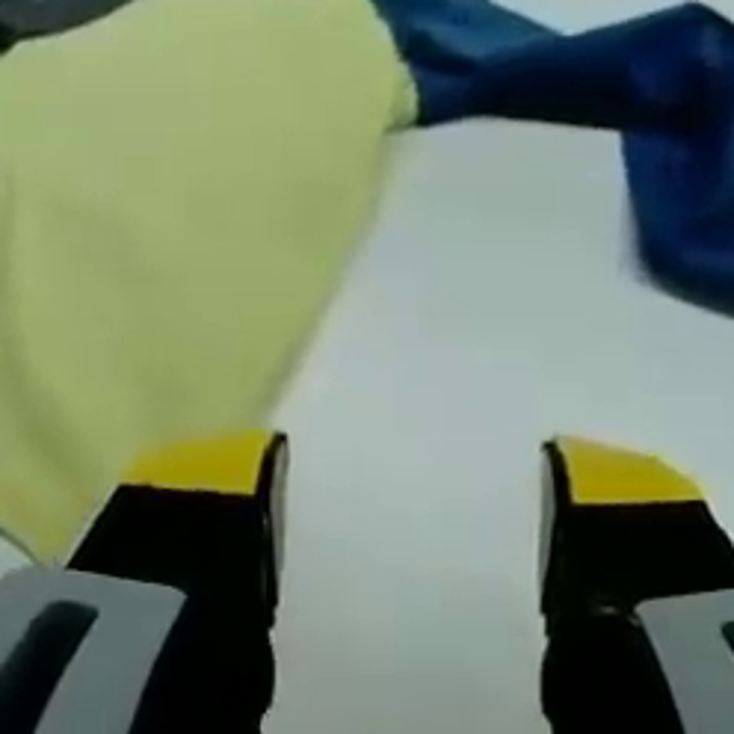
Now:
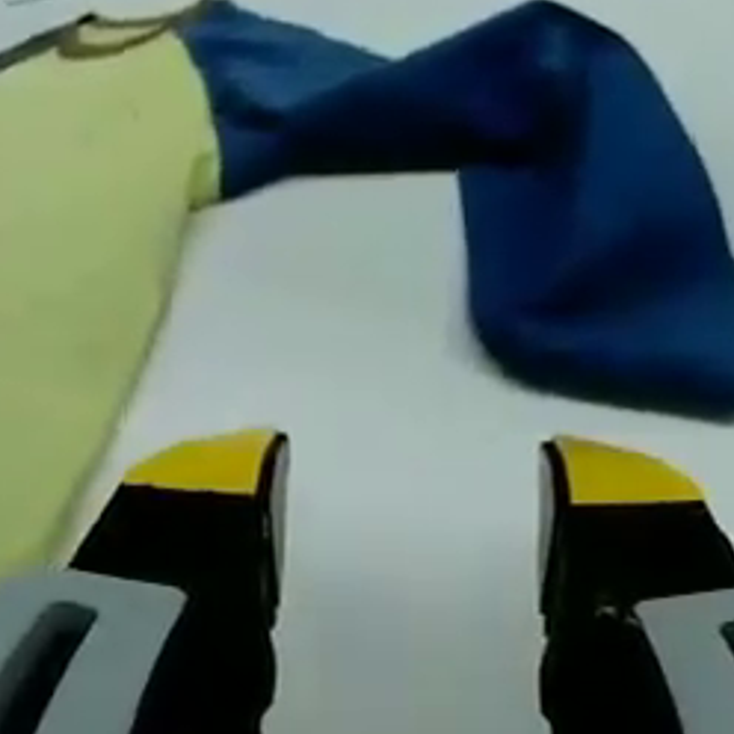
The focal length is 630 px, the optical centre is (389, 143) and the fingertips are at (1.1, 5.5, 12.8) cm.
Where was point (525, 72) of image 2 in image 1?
[683, 60]
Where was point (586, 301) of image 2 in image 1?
[724, 240]
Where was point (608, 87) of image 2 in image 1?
out of view
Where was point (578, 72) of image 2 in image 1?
[728, 67]
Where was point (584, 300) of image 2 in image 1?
[722, 239]
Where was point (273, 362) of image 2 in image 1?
[475, 261]
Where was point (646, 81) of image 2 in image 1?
out of view
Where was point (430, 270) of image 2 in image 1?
[600, 205]
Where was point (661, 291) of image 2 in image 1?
out of view
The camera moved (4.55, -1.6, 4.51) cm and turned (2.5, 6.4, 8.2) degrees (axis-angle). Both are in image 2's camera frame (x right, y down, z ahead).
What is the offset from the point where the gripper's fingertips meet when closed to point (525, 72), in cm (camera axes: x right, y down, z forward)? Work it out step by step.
Match in image 1: (683, 60)
Lens distortion: too large to triangulate
Depth ≈ 23.5 cm
Right of the camera = (x - centre x) * depth / focal length = (525 - 389) * 23.5 / 630 = 5.1 cm
Down from the camera = (y - centre y) * depth / focal length = (72 - 143) * 23.5 / 630 = -2.6 cm
From the fingertips = (right, down, depth) - fingertips = (5.1, -2.6, 23.5) - (1.1, 5.5, 12.8) = (4.0, -8.1, 10.7) cm
Between the fingers? no
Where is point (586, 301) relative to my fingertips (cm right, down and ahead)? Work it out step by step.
Match in image 1: (724, 240)
Lens distortion: significant, but it mostly cancels in the depth
With the camera's turn undone = (724, 240) rotated by (-2.5, -6.4, -8.2) degrees = (652, 221)
Parallax in y = 221 - 301 = -80 px
Pixels from centre = 221 - 143 = 78 px
Depth = (focal length * move down - pixels from centre * move ahead) / parallax = (630 * (-1.6) - 78 * 4.51) / (-80) = (-1008 - 351.78) / (-80) = -1359.78 / (-80) = 17.0 cm
Right of the camera ≈ 5.6 cm
Down from the camera ≈ 4.5 cm
From the fingertips = (right, down, depth) - fingertips = (5.6, 4.5, 17.0) - (1.1, 5.5, 12.8) = (4.5, -1.0, 4.2) cm
Between the fingers? no
